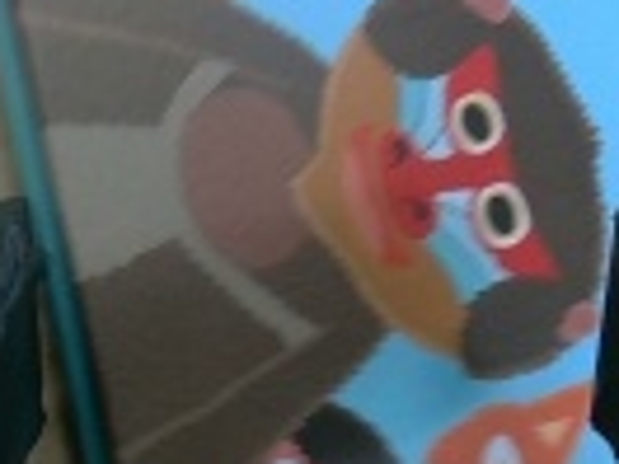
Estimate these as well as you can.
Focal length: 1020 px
What's the spatial distance between the point at x=513, y=264 and the point at x=213, y=53, in centimeters?
4.0 cm.
Estimate the distance from the camera to the point at x=91, y=7. (Unit: centimeters)
10.0 cm.
If I drew a straight line from the point at x=124, y=414 to the point at x=91, y=7, how long would it be, in centimeters?
4.0 cm.
What's the range from the camera to the point at x=213, y=53, in centimeters?
10.3 cm.
how far is it the point at x=255, y=236 to the point at x=555, y=452
(Unit: centimeters)
4.2 cm.
Can you tell how far the point at x=330, y=410 is from the camera, in centimeters?
10.6 cm.
